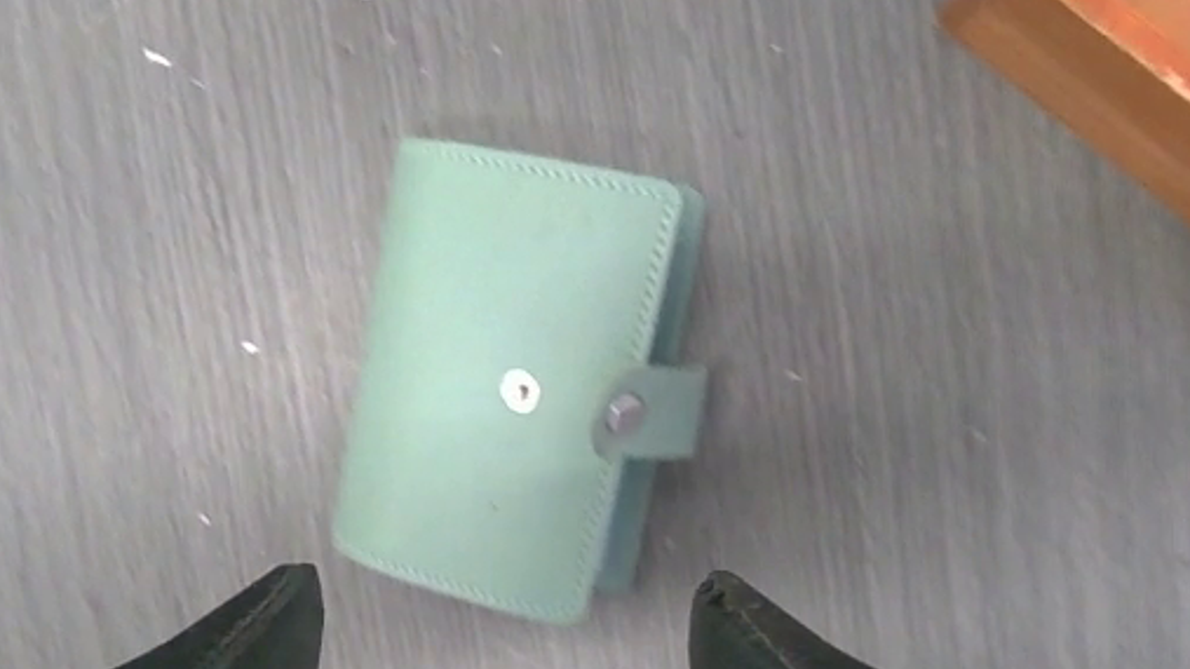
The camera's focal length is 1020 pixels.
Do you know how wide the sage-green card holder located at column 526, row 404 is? That'd be about 8.3 cm.
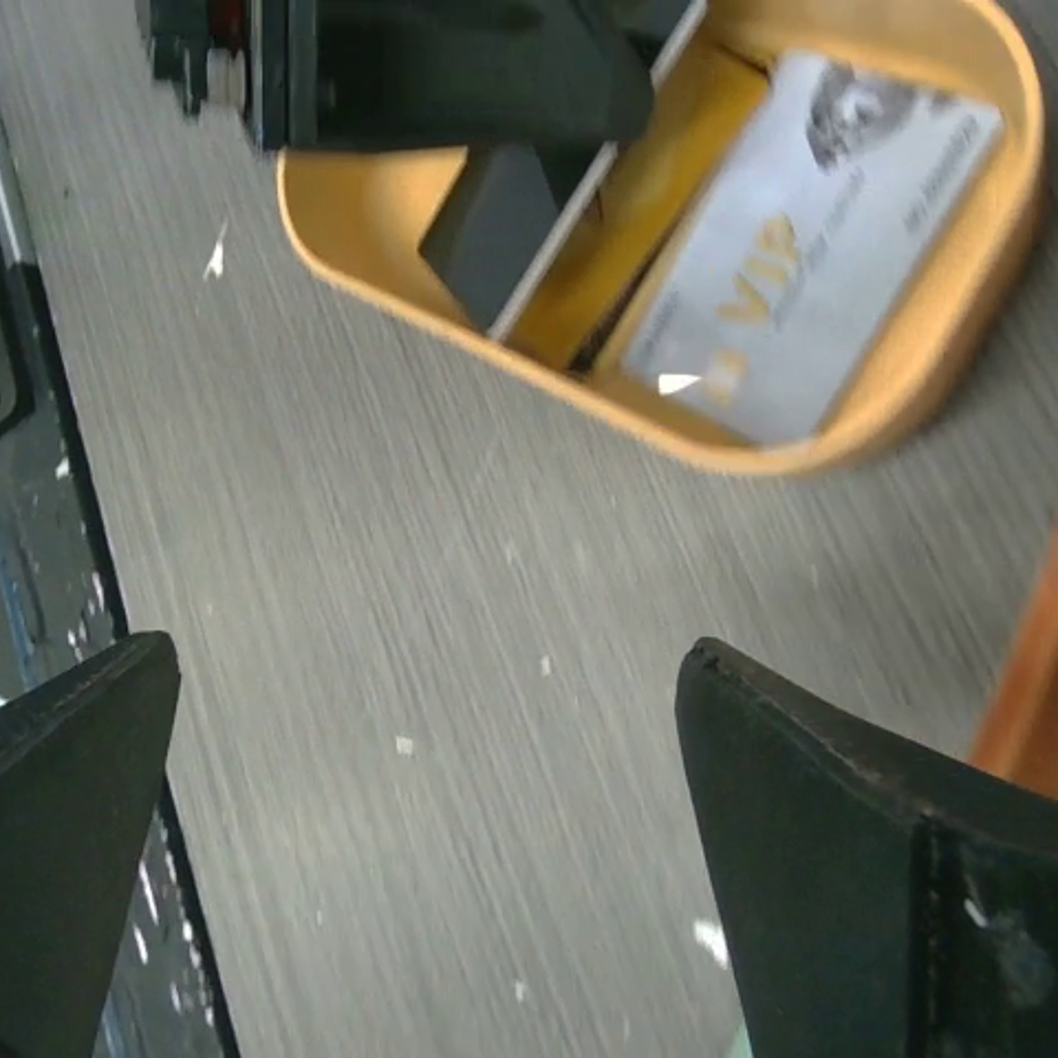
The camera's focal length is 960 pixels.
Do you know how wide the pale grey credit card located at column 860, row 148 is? That'd be about 5.4 cm.
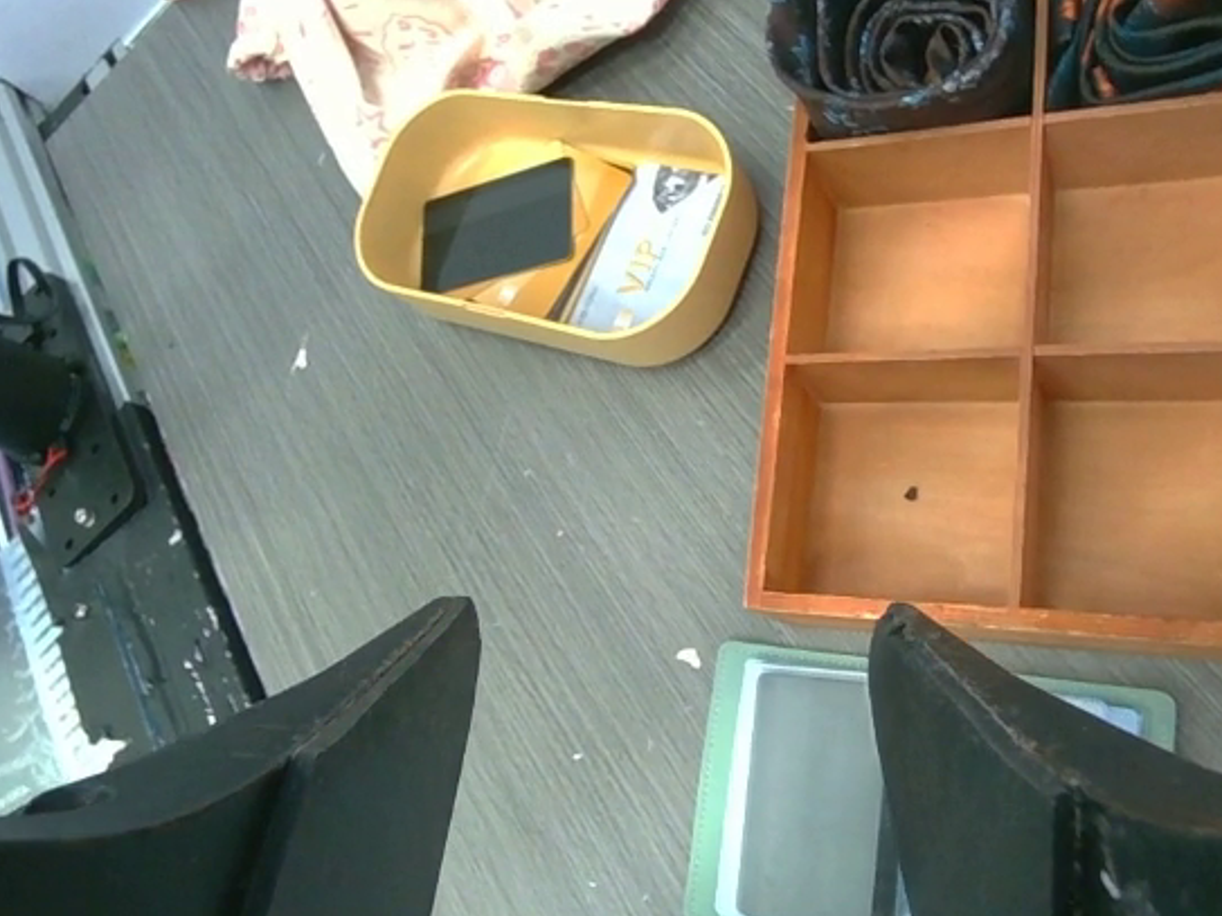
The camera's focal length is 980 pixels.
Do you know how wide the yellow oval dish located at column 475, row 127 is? That'd be about 11.0 cm.
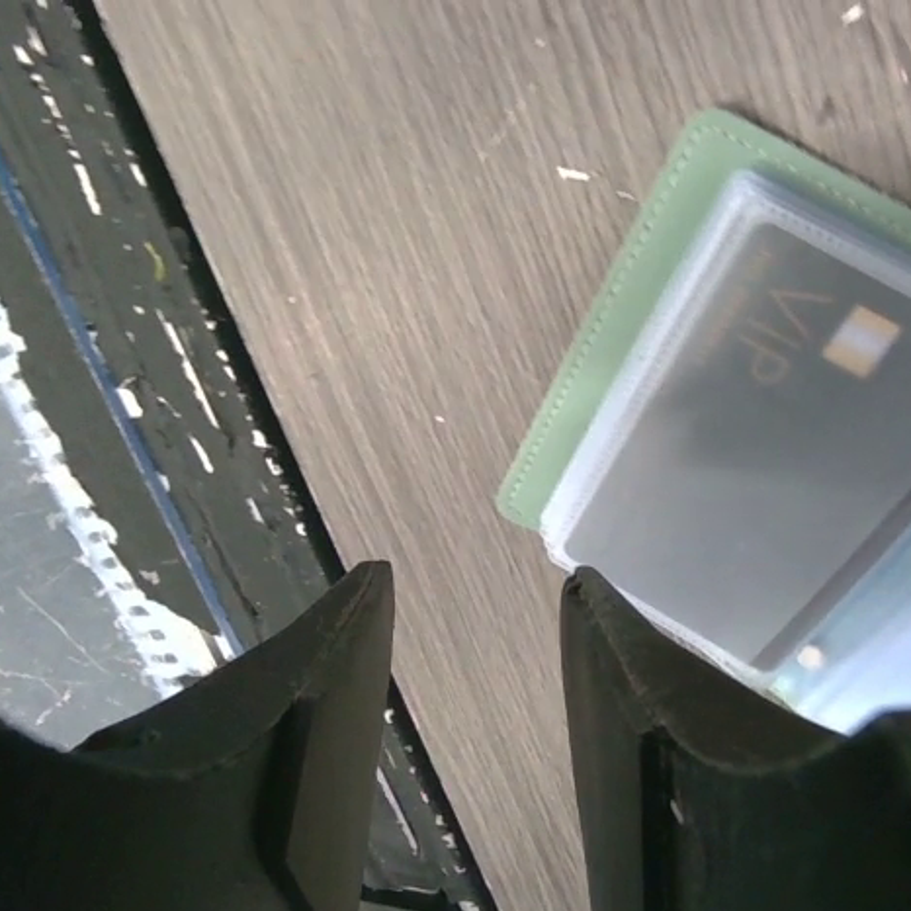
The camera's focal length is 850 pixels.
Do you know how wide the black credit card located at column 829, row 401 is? That'd be about 5.3 cm.
